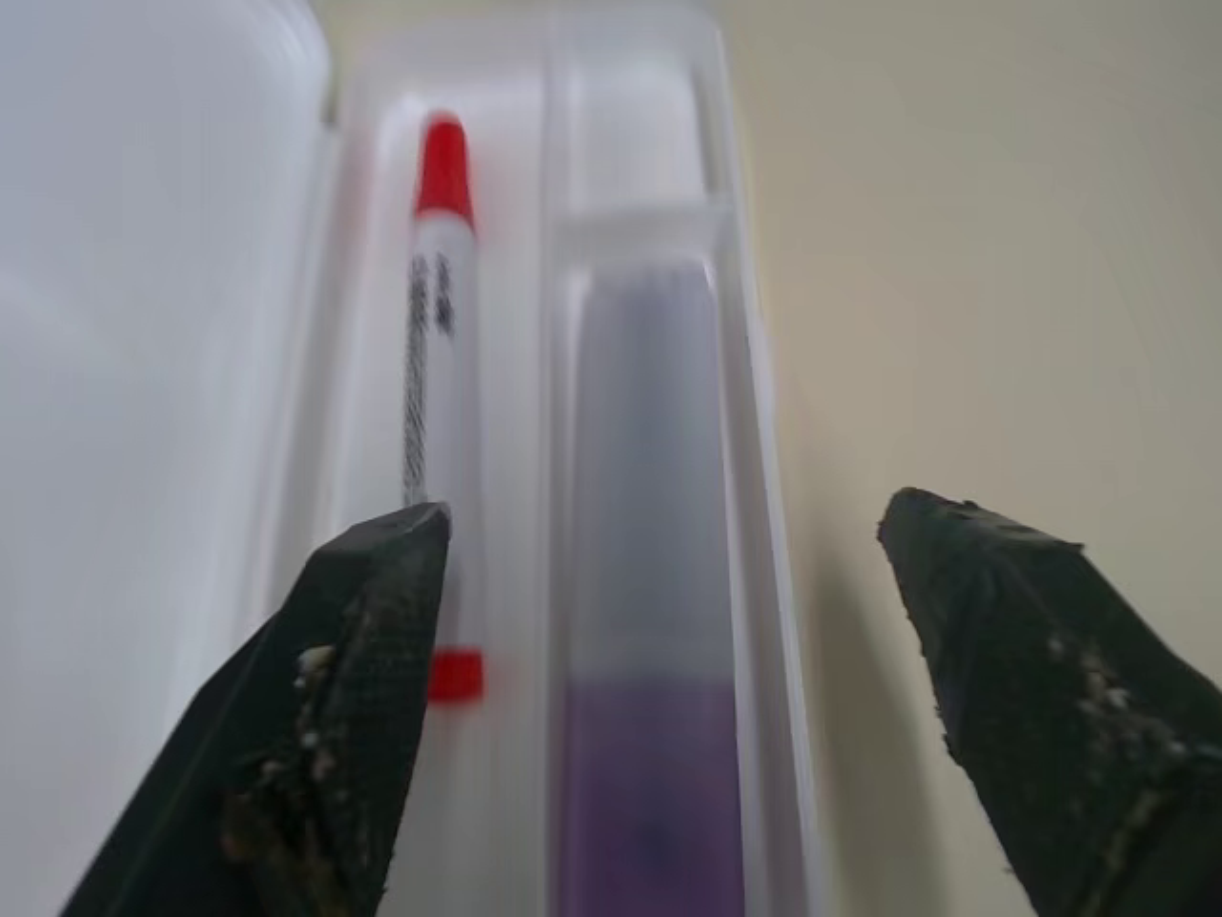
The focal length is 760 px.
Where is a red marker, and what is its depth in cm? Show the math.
Location: (443, 449)
Opposite edges: (404, 410), (477, 407)
Size in the image = √((477 − 404)² + (410 − 407)²) = 73 px
Actual size ≈ 1.4 cm
Depth = focal length × actual size / size in the image = 760 × 1.4 / 73 = 14.6 cm
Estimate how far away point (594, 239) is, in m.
0.158
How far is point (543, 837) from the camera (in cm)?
11.5
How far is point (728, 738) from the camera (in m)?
0.116
